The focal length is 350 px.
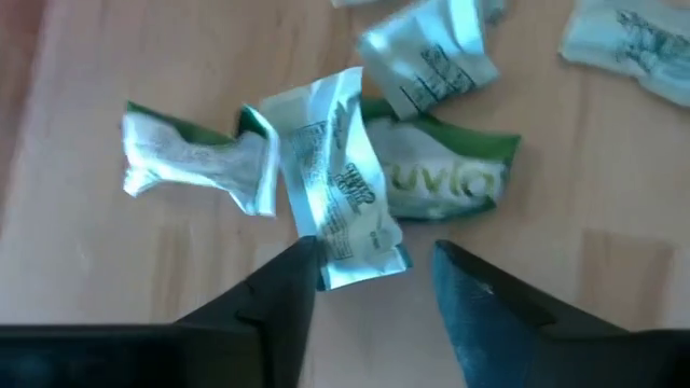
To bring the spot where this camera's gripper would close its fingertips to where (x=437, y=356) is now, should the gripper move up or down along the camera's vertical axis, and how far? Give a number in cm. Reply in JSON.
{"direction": "down", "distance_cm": 2.8}

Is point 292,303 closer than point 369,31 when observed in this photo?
Yes

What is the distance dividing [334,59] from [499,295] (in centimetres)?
7.8

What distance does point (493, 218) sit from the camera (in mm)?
103

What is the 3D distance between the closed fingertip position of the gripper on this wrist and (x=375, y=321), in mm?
19

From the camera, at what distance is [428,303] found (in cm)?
10.3

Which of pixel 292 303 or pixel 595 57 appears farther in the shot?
pixel 595 57

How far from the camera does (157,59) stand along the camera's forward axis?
10.2cm

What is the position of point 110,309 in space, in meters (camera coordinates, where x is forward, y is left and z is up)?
(0.099, 0.068, -0.032)

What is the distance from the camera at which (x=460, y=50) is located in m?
0.10

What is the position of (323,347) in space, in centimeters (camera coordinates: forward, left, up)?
(10.1, 0.7, -4.4)

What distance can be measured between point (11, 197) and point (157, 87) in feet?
0.17

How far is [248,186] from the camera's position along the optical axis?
0.09 meters

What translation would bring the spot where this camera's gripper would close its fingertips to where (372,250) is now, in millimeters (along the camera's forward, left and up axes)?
(-16, 3, 5)

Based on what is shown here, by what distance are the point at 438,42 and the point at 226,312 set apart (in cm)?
8.5

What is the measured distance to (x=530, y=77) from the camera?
0.10 m

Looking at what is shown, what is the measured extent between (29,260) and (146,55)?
6.8cm

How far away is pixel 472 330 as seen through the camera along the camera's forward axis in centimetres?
8.0

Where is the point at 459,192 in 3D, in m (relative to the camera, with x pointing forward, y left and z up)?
(0.096, -0.031, 0.001)

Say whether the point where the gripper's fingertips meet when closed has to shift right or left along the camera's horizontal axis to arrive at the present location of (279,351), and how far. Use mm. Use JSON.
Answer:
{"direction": "left", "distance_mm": 24}

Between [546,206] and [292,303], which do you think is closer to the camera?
[292,303]

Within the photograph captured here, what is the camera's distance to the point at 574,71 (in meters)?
0.11

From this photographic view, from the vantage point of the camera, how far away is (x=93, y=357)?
36 mm

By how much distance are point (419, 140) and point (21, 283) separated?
12.0 cm

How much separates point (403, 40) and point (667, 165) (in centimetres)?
9.1
